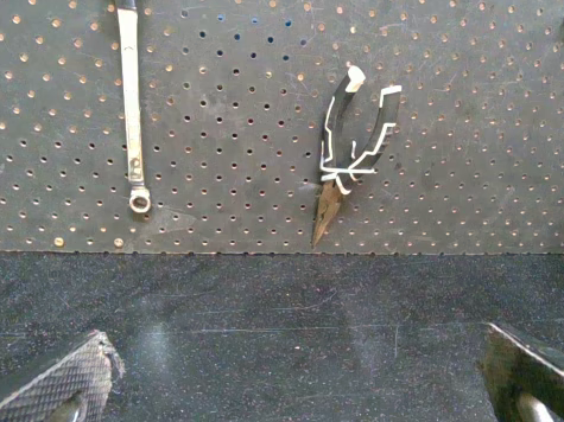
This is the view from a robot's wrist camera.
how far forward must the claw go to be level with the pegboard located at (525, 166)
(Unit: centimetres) about 29.9 cm
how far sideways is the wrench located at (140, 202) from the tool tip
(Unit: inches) left 5.8 in
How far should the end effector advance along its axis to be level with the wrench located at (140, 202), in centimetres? about 23.3 cm
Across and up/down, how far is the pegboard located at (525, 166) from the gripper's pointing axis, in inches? right 8.5 in, down 2.2 in
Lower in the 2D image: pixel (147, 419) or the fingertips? pixel (147, 419)
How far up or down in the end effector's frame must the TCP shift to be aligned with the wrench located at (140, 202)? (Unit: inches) down 2.9 in
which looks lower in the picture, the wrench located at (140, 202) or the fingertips the fingertips
